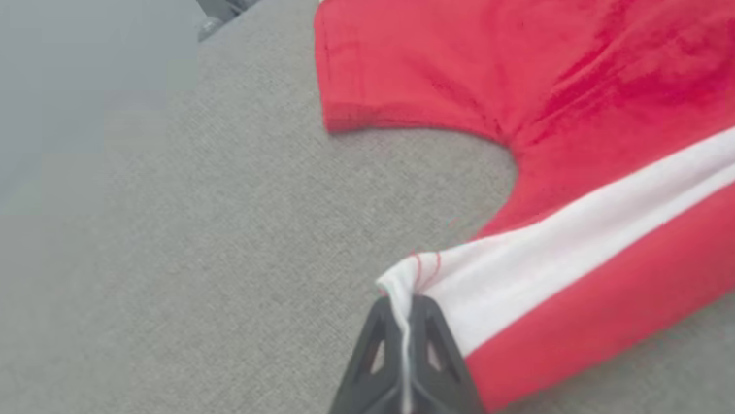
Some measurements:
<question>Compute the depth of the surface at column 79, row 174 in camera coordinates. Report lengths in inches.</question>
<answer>12.7 inches</answer>
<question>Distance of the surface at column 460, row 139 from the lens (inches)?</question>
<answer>9.3 inches</answer>
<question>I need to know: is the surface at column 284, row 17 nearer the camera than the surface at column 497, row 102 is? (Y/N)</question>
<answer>N</answer>
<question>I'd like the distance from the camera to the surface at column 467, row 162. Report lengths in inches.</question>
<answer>8.9 inches</answer>
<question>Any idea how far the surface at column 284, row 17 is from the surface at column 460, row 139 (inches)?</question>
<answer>7.1 inches</answer>
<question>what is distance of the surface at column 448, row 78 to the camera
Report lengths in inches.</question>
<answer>9.9 inches</answer>
